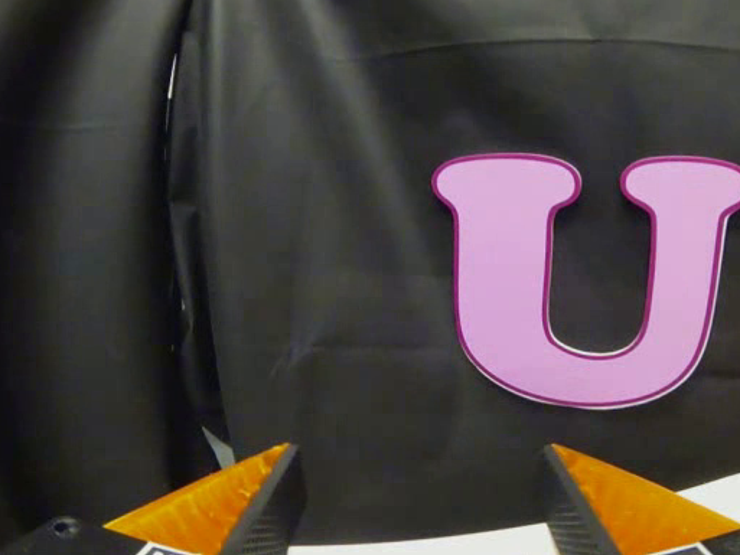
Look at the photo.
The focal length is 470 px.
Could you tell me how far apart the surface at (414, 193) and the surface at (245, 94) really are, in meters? The direct distance between the surface at (414, 193) and the surface at (245, 94) works out to 0.228 meters.
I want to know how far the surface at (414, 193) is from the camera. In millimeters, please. The range from the camera to the surface at (414, 193) is 476 millimeters.
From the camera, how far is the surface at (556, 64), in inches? Looking through the camera, the surface at (556, 64) is about 15.0 inches away.
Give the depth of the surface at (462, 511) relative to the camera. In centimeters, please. The surface at (462, 511) sits 48.6 centimeters from the camera.
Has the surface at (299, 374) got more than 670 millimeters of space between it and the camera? No
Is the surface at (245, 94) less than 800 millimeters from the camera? Yes
